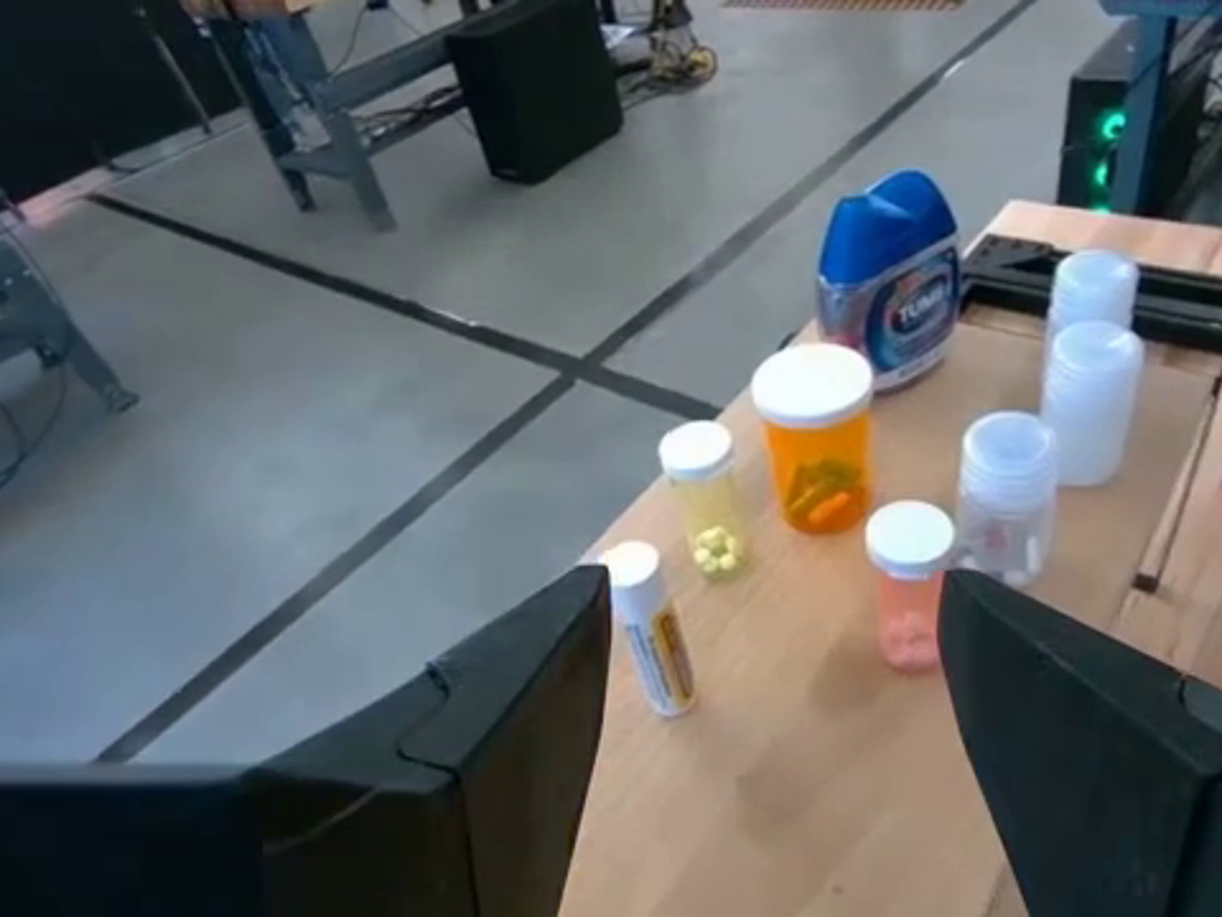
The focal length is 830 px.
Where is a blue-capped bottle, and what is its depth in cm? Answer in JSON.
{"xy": [889, 266], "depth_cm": 35.6}
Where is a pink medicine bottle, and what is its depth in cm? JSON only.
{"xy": [910, 526], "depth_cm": 25.6}
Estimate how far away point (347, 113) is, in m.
2.922
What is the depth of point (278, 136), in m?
3.216
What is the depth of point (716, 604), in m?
0.323
